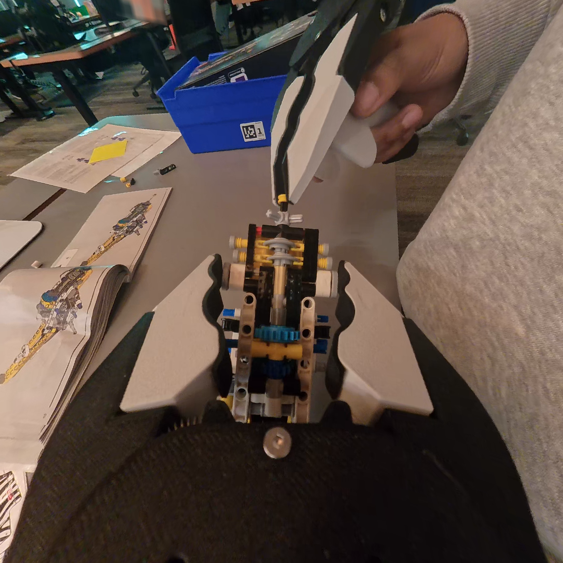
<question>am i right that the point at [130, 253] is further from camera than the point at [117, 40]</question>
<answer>No.</answer>
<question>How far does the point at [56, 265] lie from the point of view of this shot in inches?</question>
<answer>Its depth is about 12.5 inches.</answer>
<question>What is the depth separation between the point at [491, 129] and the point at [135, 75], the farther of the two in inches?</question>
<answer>It's 148.9 inches farther away.</answer>
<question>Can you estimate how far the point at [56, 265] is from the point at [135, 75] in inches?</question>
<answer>211.6 inches</answer>
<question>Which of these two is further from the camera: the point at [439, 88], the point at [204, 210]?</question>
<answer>I think the point at [204, 210].</answer>
